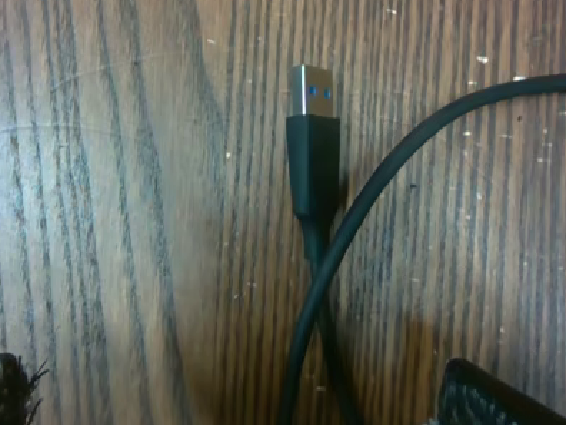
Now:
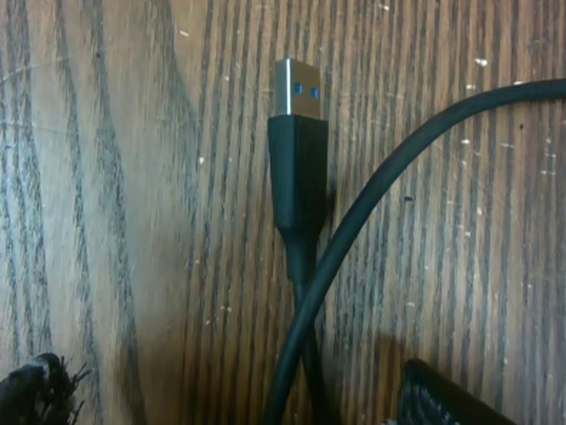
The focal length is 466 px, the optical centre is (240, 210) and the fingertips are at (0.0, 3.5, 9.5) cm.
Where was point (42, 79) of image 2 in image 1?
[88, 86]
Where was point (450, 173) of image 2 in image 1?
[453, 162]
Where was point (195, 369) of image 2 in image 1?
[225, 336]
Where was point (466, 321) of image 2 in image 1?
[466, 295]
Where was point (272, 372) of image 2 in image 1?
[291, 339]
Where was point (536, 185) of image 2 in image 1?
[533, 172]
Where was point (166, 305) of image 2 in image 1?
[200, 281]
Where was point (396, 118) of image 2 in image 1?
[403, 112]
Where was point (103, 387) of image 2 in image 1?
[147, 351]
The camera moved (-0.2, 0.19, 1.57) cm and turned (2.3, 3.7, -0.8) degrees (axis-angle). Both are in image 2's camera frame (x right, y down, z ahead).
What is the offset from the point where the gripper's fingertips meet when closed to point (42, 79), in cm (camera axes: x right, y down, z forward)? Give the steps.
In image 1: (88, 86)
Lens distortion: small
Corrected for the turn = (88, 86) rotated by (-2.3, -3.7, 0.8) degrees = (57, 101)
Parallax in y = 101 - 79 = 22 px
Pixels from centre = 101 - 210 = -109 px
Depth = (focal length × move down - pixels from centre × move ahead) / parallax = (466 × 0.19 - (-109) × 1.57) / 22 = (88.54 - (-171.13)) / 22 = 259.67 / 22 = 11.8 cm
Right of the camera = (x - centre x) × depth / focal length = (42 - 240) × 11.8 / 466 = -5.0 cm
Down from the camera = (y - centre y) × depth / focal length = (79 - 210) × 11.8 / 466 = -3.3 cm
From the fingertips = (right, down, depth) - fingertips = (-5.0, -3.3, 11.8) - (0.0, 3.5, 9.5) = (-5.0, -6.8, 2.3) cm
Would the fingertips close on that exact spot? no
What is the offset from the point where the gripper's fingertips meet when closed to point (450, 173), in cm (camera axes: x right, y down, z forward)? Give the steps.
In image 1: (453, 162)
Lens distortion: small
Corrected for the turn = (453, 162) rotated by (-2.3, -3.7, 0.8) degrees = (418, 185)
Parallax in x = 418 - 450 = -32 px
Pixels from centre = 418 - 240 = 178 px
Depth = (focal length × move right - pixels from centre × move ahead) / parallax = (466 × (-0.2) - 178 × 1.57) / (-32) = (-93.2 - 279.46) / (-32) = -372.66 / (-32) = 11.6 cm
Right of the camera = (x - centre x) × depth / focal length = (450 - 240) × 11.6 / 466 = 5.2 cm
Down from the camera = (y - centre y) × depth / focal length = (173 - 210) × 11.6 / 466 = -0.9 cm
From the fingertips = (right, down, depth) - fingertips = (5.2, -0.9, 11.6) - (0.0, 3.5, 9.5) = (5.2, -4.4, 2.1) cm
Would the fingertips close on that exact spot? no
